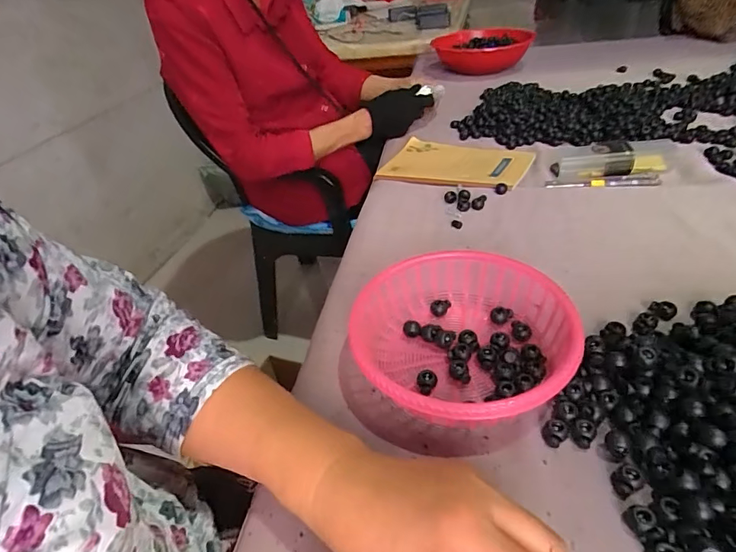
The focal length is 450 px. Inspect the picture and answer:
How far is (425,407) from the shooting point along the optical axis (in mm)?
290

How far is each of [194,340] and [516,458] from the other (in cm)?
23.7

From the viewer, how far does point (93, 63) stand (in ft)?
4.28

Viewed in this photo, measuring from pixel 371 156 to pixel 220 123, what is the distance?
0.30 m

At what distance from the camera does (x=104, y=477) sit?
20.8 cm

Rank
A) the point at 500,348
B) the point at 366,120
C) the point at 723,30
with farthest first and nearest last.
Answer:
the point at 723,30
the point at 366,120
the point at 500,348

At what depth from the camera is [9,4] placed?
1159 millimetres

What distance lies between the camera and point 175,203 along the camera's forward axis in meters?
1.83

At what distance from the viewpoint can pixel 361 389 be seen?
0.36 meters

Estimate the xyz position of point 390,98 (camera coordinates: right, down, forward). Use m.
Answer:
(0.043, -0.335, 0.847)

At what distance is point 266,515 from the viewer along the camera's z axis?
11.45 inches

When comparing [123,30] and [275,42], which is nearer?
[275,42]

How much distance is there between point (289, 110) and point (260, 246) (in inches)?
13.40

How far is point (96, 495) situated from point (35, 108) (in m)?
1.49

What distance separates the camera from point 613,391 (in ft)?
1.07

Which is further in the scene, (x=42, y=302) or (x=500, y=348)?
(x=500, y=348)

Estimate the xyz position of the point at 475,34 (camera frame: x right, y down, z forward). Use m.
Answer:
(0.294, -0.663, 1.231)

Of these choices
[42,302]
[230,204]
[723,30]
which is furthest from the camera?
[230,204]

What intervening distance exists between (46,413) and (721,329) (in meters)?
0.43

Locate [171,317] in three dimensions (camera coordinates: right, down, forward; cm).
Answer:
(-14.4, 3.0, 32.9)

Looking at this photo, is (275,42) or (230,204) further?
(230,204)

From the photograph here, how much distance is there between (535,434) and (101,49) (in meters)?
1.52

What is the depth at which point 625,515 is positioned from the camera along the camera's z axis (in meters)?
0.27
